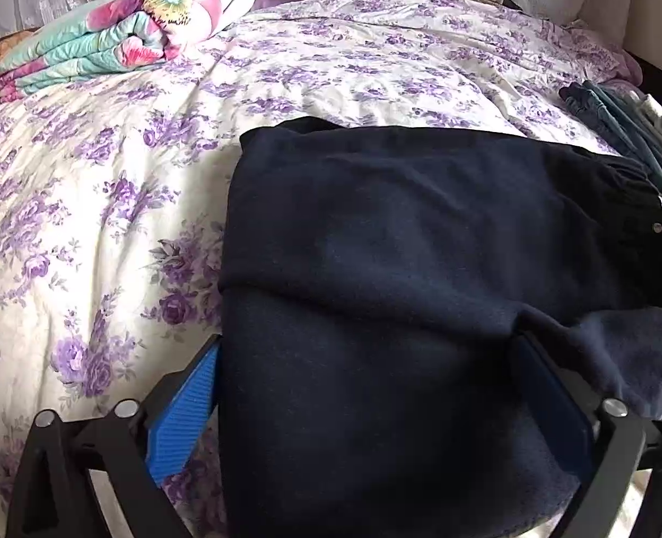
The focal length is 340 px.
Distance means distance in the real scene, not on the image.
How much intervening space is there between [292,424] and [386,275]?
0.06 meters

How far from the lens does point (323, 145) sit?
0.17 metres

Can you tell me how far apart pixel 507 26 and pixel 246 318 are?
793 millimetres

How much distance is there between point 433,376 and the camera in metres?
0.10

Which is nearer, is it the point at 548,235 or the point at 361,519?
the point at 361,519

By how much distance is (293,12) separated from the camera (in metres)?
0.55

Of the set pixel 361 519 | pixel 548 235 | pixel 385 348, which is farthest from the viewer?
pixel 548 235

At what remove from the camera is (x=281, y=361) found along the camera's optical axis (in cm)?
10.1

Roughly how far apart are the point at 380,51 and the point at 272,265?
20.25 inches

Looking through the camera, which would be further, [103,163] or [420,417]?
[103,163]

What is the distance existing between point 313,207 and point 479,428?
10.3cm

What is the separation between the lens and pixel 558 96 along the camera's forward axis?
0.42 m

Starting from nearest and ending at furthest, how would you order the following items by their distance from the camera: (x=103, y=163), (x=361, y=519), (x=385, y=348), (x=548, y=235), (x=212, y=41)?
1. (x=361, y=519)
2. (x=385, y=348)
3. (x=548, y=235)
4. (x=103, y=163)
5. (x=212, y=41)

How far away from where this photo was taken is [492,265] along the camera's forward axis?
0.388 feet

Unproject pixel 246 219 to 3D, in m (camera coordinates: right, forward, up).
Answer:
(-0.037, 0.143, 0.021)

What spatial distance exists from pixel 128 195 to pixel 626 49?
46.56 inches

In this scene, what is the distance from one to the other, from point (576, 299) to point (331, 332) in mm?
100

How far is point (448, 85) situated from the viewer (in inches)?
13.89

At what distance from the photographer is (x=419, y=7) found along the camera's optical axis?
509 mm

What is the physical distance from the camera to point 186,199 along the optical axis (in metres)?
0.19

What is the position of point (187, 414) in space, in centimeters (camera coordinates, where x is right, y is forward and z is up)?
(-4.2, 8.4, -4.2)

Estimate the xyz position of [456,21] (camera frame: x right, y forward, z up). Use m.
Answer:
(0.238, 0.502, 0.493)

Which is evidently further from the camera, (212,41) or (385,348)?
(212,41)
